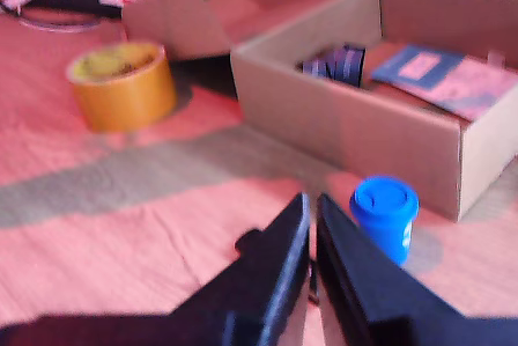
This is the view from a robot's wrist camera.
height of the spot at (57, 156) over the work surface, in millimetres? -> Its height is 0 mm.
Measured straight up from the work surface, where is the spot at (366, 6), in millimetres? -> Its height is 45 mm.
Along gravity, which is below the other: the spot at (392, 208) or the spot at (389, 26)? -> The spot at (389, 26) is lower.
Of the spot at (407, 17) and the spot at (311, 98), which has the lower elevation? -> It's the spot at (407, 17).
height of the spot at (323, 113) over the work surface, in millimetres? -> It's 45 mm up.
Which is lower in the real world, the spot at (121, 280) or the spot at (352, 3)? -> It's the spot at (121, 280).
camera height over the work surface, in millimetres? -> It's 238 mm up.
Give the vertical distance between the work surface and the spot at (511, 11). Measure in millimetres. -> It's 55 mm up.
